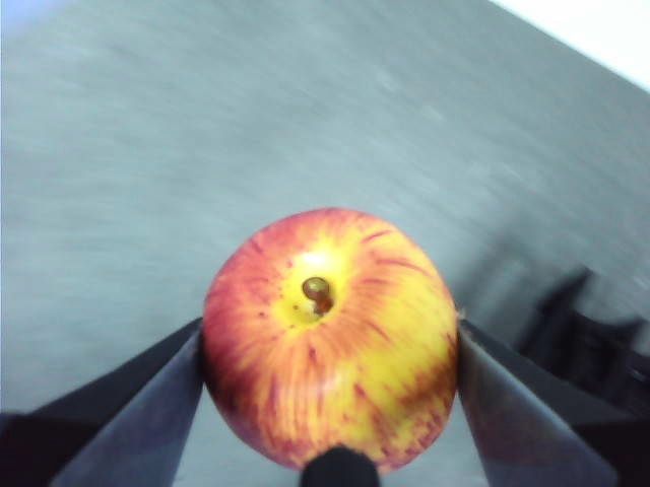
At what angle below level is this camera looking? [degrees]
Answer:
Approximately 67°.
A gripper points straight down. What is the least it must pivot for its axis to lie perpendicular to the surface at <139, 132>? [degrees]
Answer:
Approximately 0°.
